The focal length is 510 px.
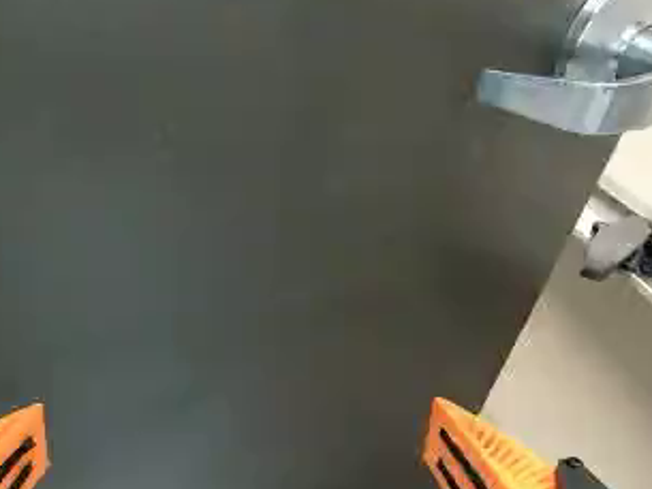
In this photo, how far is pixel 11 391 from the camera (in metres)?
0.217

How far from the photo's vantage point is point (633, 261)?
78.0 cm

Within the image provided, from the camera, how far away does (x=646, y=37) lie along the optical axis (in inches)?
13.74

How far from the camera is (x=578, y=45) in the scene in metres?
0.348

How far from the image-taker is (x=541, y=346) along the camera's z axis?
1.222 metres

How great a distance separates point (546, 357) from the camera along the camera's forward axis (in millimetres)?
1208

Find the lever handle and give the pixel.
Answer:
(627, 67)

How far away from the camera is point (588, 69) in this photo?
0.353 meters
